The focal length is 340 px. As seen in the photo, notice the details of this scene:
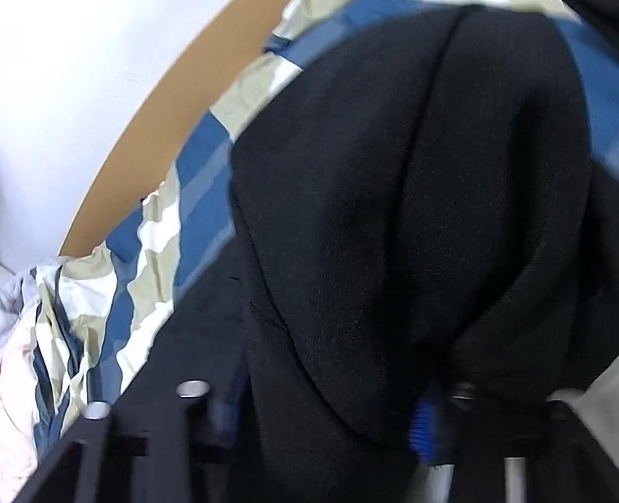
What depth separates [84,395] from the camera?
18.15 inches

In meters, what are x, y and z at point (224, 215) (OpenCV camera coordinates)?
(-0.109, -0.046, 0.423)

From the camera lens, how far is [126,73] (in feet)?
2.288

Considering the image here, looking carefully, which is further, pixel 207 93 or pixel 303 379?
pixel 207 93

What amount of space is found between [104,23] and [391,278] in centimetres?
95.1

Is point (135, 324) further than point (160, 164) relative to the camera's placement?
No

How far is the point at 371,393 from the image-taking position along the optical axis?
0.243ft

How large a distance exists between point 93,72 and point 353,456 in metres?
0.992

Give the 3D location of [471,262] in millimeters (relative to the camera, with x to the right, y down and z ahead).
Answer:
(36, 3, 70)

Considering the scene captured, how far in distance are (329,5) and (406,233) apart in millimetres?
640

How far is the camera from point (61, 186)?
34.09 inches

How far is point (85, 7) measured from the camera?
54.4 cm

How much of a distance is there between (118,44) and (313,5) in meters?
0.515

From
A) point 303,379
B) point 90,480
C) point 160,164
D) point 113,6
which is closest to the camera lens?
point 90,480

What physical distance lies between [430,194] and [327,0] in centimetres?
64.6

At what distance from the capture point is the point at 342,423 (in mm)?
78

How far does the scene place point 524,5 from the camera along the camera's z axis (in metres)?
0.184

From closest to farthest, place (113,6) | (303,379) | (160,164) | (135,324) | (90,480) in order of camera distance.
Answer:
(90,480)
(303,379)
(135,324)
(113,6)
(160,164)

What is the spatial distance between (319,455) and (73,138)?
1.065 meters

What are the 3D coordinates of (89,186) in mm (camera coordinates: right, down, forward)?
(-702, -197, 887)

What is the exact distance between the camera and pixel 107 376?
1.494 feet

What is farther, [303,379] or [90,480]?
[303,379]

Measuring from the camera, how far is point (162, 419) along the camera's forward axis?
6.6 centimetres
